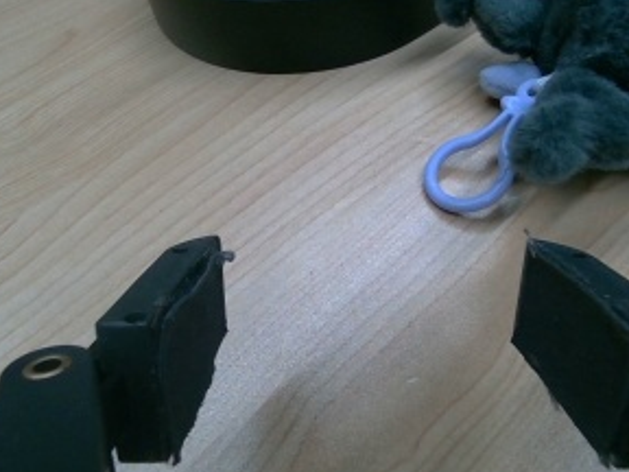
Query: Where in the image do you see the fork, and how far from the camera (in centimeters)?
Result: I don't see any fork in this image.
